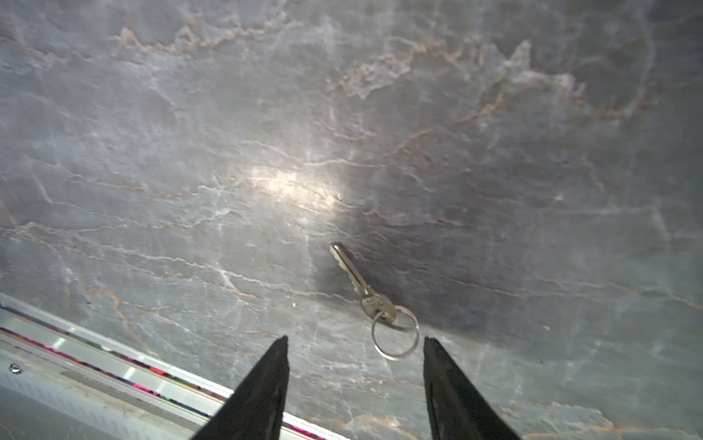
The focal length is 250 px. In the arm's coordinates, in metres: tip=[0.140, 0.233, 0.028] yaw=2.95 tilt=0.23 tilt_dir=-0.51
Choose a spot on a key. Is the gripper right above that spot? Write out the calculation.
Key: at (361, 290)
Where the gripper would land: (361, 314)
Offset right in the image ≈ 0.000 m
Offset up in the image ≈ 0.012 m
Image right, in the arm's axes = (cos(yaw), sin(yaw)) = (cos(2.95), sin(2.95)) = (-0.982, 0.190)
Image up, in the arm's axes = (-sin(yaw), cos(yaw)) = (-0.190, -0.982)
Move = offset right · image right + offset up · image up = 0.000 · (-0.982, 0.190) + 0.012 · (-0.190, -0.982) = (-0.002, -0.012) m
Goal = tip + move = (0.140, 0.233) + (-0.002, -0.012) = (0.138, 0.221) m
Length of the move = √((-0.002)² + (-0.012)²) = 0.012 m
Lined up (within 0.02 m)? 0.012 < 0.02, so yes
